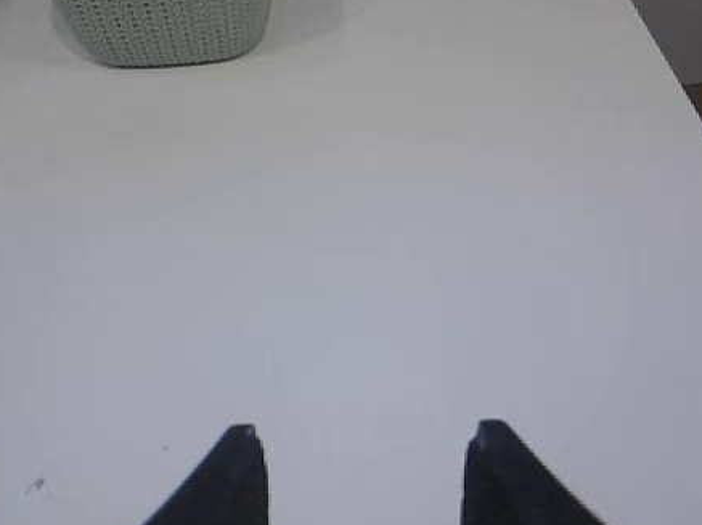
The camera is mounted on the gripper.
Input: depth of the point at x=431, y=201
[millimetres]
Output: about 466 millimetres
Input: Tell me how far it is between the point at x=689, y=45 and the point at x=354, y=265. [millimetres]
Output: about 1343 millimetres
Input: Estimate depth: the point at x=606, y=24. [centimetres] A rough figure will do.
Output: about 58 centimetres
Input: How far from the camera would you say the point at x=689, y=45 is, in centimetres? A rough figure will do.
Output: about 153 centimetres
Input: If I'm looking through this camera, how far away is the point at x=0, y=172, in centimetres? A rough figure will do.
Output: about 49 centimetres
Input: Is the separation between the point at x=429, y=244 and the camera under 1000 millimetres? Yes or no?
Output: yes
